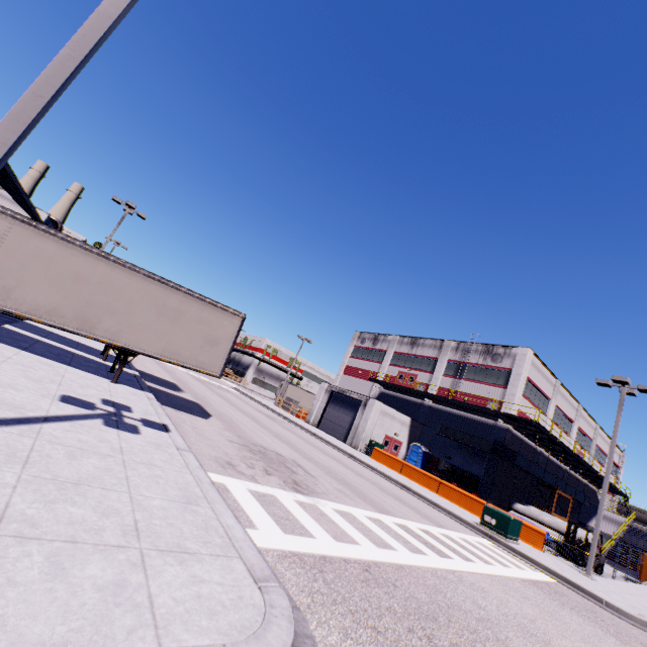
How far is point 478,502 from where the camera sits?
66.7 ft

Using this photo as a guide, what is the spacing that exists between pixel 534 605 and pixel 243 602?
9415mm

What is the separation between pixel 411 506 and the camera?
48.9 ft

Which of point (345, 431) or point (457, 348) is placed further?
point (457, 348)

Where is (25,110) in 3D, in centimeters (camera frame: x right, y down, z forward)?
(-320, -229, 348)

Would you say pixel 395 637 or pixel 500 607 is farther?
pixel 500 607

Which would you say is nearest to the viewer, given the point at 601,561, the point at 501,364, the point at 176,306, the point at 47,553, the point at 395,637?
the point at 47,553

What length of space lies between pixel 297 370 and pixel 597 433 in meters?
53.6

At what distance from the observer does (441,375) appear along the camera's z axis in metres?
35.8

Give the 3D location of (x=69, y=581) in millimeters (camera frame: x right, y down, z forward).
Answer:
(-2095, 2129, 2666)

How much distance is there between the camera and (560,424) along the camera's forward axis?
1428 inches

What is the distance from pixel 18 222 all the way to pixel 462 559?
16676 mm

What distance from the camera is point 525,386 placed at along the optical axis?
30.8m

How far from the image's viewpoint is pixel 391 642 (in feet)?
14.0

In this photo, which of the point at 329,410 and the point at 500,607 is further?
the point at 329,410

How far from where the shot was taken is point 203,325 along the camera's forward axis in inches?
502

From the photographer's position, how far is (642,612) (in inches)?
507

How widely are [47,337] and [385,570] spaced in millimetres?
16678

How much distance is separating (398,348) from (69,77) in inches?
1628

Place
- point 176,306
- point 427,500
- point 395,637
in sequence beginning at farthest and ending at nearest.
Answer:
point 427,500 > point 176,306 > point 395,637

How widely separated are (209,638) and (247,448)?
9.42m

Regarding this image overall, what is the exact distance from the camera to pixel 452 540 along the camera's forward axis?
11805 mm

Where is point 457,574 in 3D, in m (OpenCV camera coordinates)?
(3.39, 6.36, 8.20)
